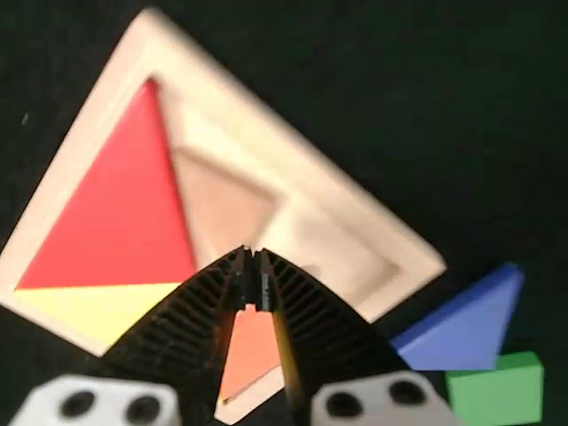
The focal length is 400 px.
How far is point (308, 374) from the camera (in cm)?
8.2
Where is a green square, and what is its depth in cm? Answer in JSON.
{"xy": [497, 386], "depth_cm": 16.1}
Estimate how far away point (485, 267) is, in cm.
14.4
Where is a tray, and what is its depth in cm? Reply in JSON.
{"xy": [355, 222], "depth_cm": 13.2}
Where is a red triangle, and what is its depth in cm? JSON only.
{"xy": [115, 213], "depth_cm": 13.4}
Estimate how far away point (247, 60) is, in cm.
11.3
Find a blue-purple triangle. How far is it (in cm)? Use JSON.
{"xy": [461, 323], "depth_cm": 14.5}
